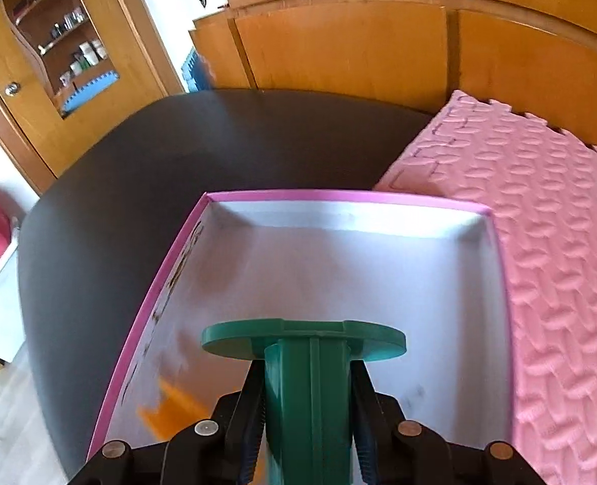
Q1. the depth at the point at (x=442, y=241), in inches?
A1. 6.9 in

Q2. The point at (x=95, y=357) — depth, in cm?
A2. 21.9 cm

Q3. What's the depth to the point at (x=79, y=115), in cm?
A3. 124.9 cm

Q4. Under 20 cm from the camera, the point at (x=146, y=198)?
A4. No

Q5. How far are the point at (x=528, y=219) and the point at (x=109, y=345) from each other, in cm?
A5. 34.6 cm

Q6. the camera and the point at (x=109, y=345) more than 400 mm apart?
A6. No

